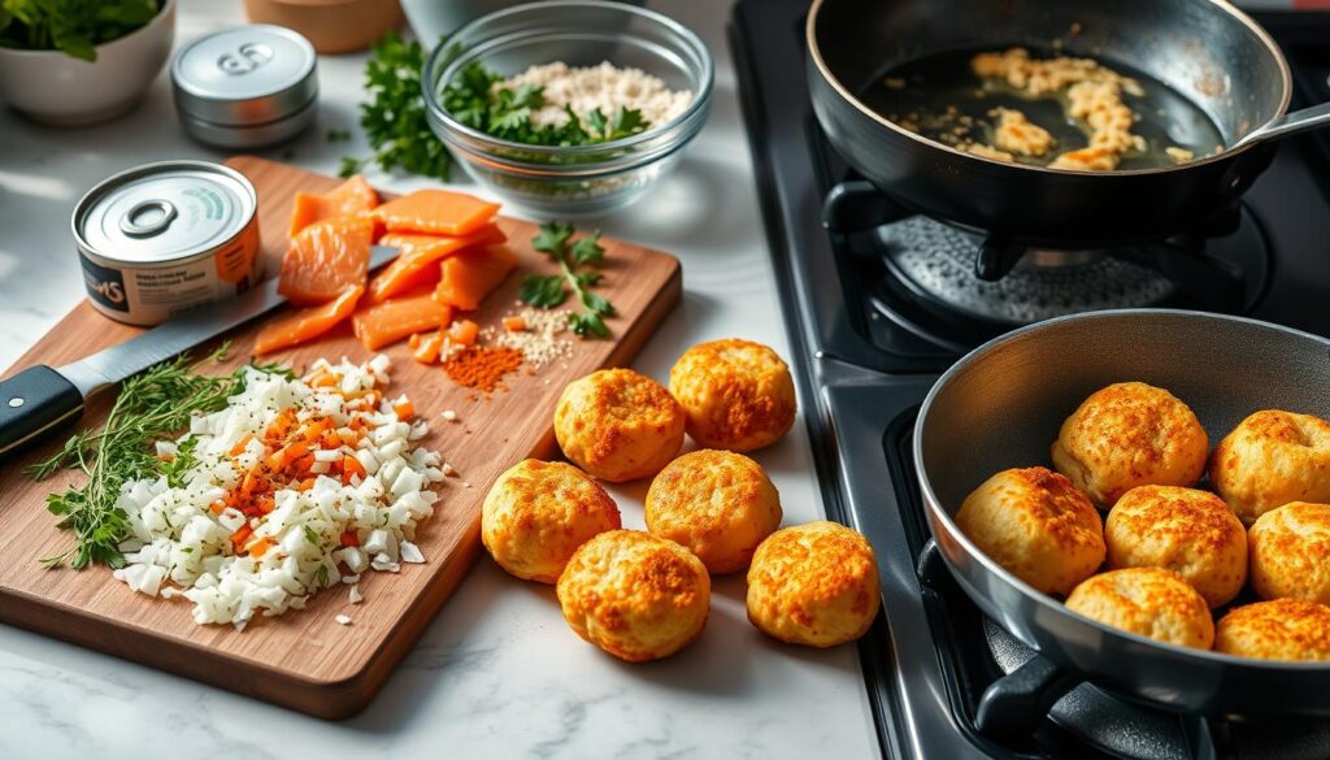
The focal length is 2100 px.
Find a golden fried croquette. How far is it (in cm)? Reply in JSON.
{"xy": [1129, 442], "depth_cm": 85.9}
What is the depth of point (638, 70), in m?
1.148
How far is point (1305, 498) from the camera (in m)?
0.843
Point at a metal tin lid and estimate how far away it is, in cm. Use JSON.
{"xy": [164, 212], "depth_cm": 99.3}
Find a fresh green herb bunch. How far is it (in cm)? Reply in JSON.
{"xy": [131, 451], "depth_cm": 90.9}
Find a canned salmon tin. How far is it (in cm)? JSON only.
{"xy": [166, 239], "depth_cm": 98.3}
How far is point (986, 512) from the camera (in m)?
0.825
